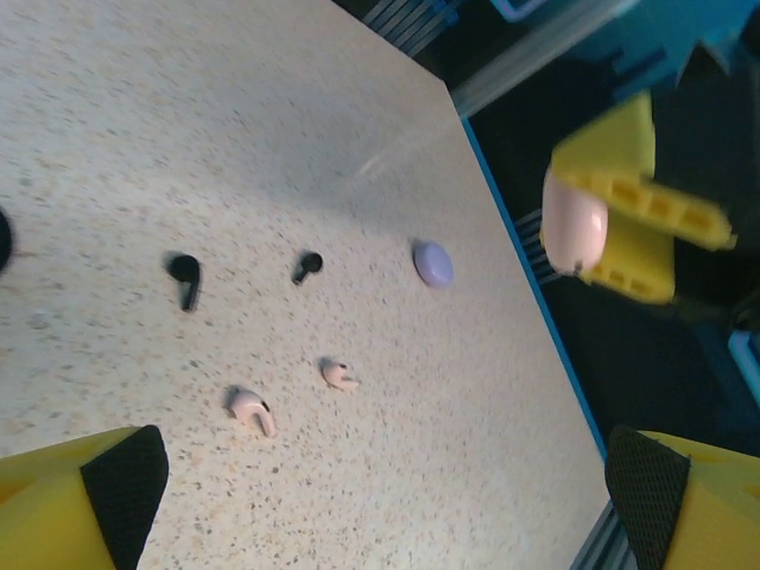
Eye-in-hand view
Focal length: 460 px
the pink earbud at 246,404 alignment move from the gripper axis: left: 0.075m, then down: 0.097m
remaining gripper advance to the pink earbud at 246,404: 0.123m
